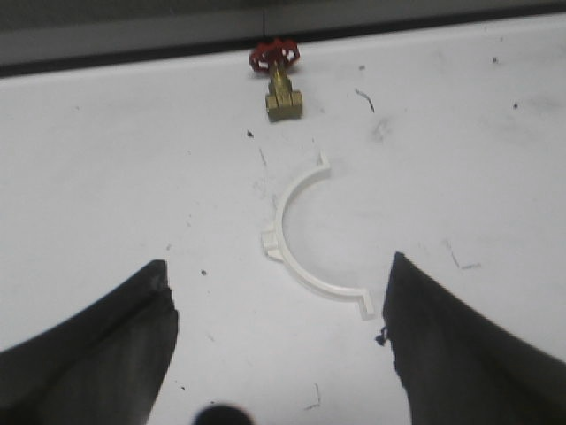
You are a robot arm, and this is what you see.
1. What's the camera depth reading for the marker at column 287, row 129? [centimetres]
I can't find the marker in this picture.
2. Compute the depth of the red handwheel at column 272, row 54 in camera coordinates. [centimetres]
Approx. 42.2 centimeters
